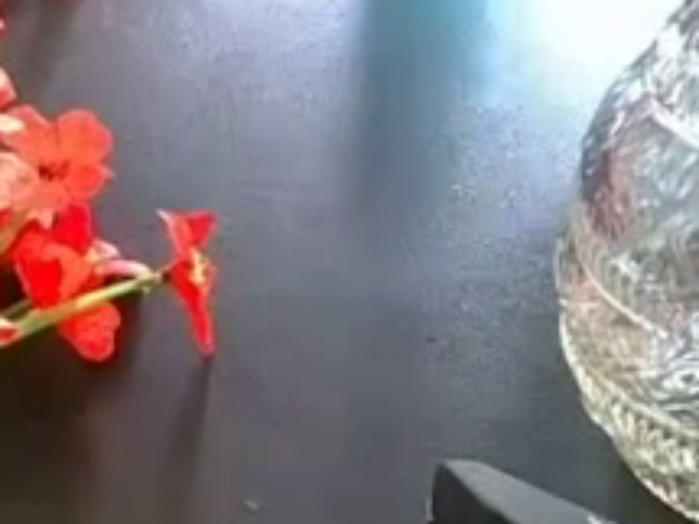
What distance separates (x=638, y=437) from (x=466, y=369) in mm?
61

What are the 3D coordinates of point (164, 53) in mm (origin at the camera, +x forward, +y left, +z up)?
(376, 66, 74)

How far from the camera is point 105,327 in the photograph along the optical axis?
252mm

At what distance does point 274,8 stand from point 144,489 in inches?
8.29

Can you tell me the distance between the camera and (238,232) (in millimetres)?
294

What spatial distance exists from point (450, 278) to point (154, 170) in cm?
10.3

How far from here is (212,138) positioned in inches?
13.00

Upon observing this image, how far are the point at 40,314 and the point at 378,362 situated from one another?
79 mm

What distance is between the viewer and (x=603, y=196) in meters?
0.183

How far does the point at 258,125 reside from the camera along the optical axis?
0.332 m

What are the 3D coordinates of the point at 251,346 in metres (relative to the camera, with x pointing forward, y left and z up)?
(0.260, 0.024, -0.021)

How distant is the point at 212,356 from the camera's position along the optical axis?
0.259 m

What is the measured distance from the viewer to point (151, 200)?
0.311 metres

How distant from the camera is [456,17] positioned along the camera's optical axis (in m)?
0.359

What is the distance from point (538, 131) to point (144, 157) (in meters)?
0.115

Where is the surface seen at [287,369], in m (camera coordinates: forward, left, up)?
(0.253, 0.015, -0.025)

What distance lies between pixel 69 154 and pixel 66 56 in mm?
137

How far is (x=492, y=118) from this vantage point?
0.315 meters
